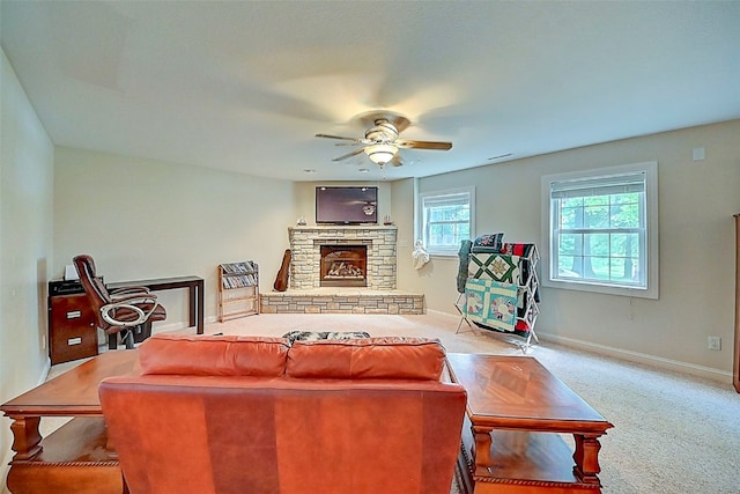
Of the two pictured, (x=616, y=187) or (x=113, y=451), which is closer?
(x=113, y=451)

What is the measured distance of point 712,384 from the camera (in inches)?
119

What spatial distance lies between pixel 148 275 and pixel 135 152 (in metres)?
1.62

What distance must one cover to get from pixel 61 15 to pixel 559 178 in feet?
15.1

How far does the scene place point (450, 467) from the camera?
1259 mm

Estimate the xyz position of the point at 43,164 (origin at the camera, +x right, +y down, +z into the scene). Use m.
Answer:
(-3.17, -0.80, 3.27)

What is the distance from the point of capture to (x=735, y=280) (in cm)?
299

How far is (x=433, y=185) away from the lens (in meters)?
5.72

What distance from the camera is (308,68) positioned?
83.1 inches

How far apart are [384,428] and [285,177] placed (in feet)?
17.3

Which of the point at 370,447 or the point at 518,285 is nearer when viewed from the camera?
the point at 370,447

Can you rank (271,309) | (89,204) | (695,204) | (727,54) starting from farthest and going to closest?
1. (271,309)
2. (89,204)
3. (695,204)
4. (727,54)

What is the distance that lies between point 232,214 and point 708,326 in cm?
605

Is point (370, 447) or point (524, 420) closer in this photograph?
point (370, 447)

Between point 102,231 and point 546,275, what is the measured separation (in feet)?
18.5

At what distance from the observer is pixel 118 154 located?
4.28m

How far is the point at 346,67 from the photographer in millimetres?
2100

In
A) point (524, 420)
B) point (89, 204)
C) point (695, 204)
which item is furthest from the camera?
point (89, 204)

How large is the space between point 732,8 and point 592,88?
2.68 ft

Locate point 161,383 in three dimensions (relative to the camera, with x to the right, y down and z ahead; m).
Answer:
(-0.76, 0.50, 1.22)

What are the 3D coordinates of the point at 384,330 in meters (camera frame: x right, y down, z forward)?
(0.20, 1.18, 4.77)

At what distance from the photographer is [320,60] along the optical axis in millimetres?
2018

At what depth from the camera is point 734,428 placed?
2322mm
